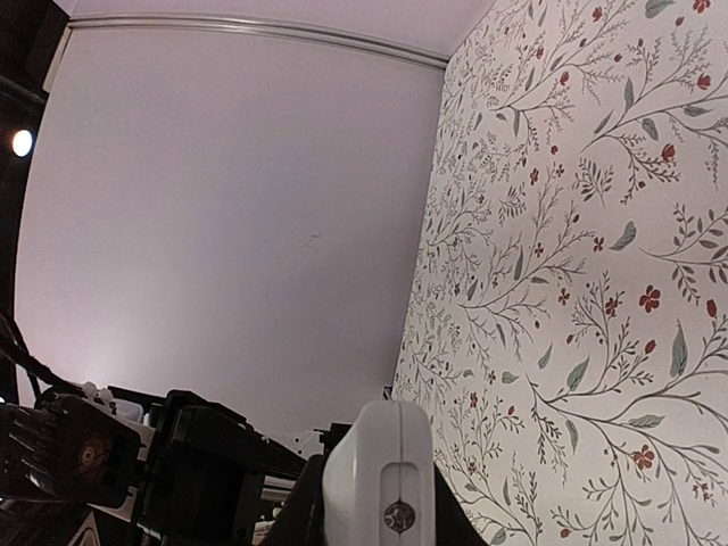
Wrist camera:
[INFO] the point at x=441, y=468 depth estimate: 451 millimeters
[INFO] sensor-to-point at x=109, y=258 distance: 715 millimeters
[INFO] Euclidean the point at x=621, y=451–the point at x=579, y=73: 308 millimeters
